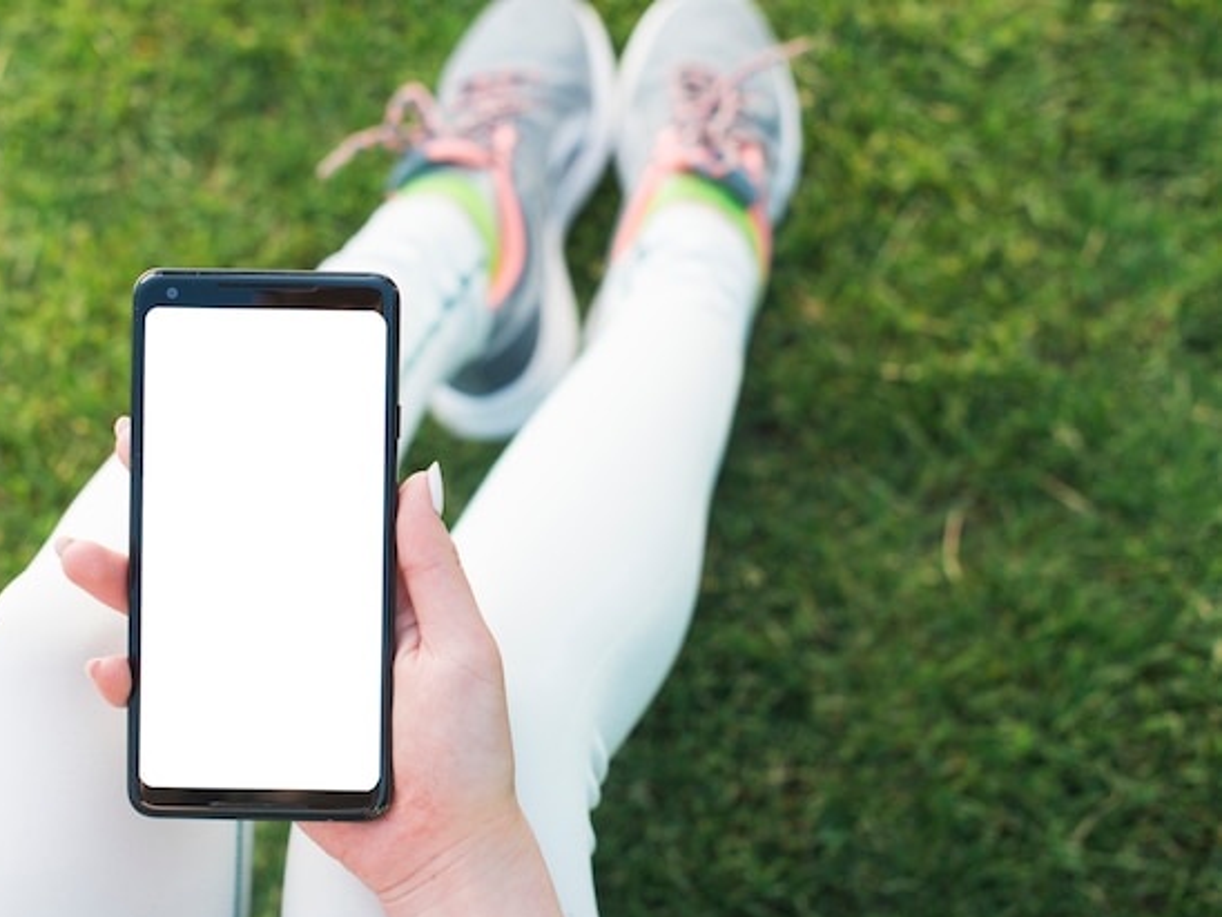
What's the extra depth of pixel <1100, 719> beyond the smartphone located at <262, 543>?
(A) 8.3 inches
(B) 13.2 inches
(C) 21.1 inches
A
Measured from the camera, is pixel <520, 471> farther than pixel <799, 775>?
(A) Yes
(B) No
B
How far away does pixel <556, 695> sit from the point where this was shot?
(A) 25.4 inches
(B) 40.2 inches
A
